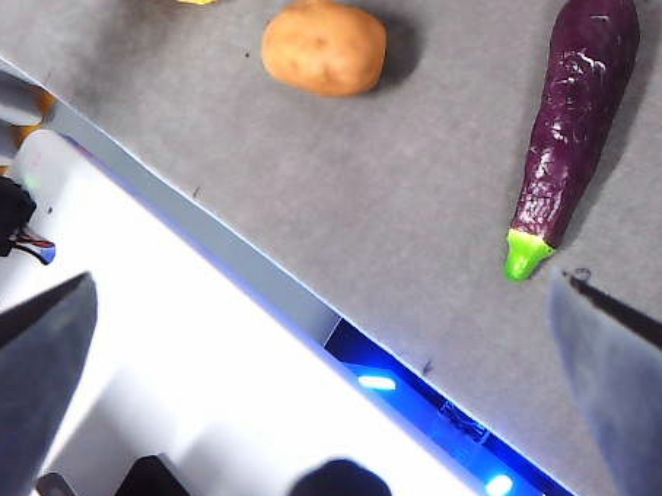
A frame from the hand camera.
(1) Sideways direction to move the gripper away from the eggplant?
Solution: left
(2) To get to the eggplant, must the potato move right or left in the picture?
Solution: right
